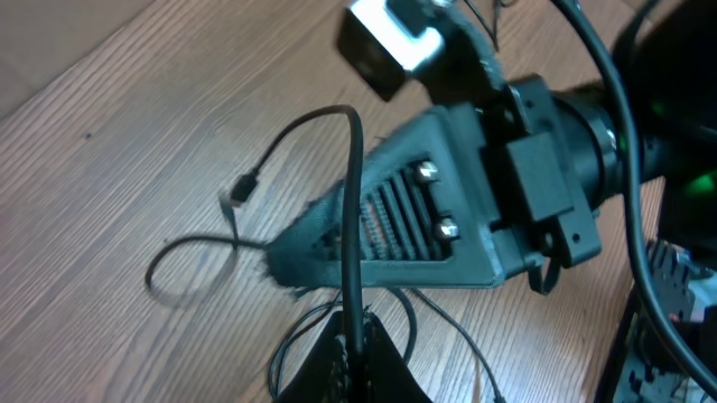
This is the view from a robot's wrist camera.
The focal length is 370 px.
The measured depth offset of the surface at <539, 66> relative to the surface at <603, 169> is forty-three centimetres.
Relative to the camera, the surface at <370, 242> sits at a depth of thirteen centimetres.
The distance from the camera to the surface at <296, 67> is forty-eight centimetres.
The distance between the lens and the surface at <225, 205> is forty-two centimetres.
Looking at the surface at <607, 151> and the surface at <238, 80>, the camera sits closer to the surface at <607, 151>.
